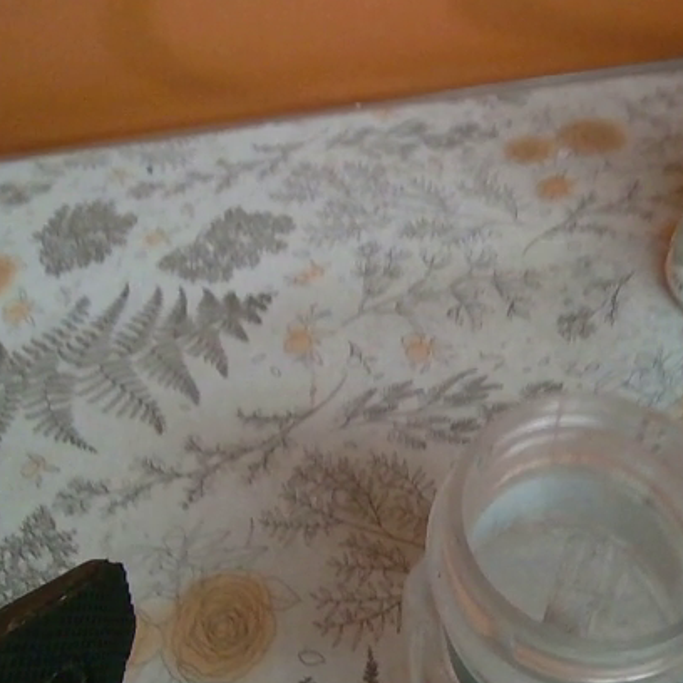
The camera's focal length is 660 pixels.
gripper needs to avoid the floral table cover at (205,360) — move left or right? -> right
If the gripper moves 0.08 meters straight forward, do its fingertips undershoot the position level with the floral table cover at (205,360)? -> Yes.
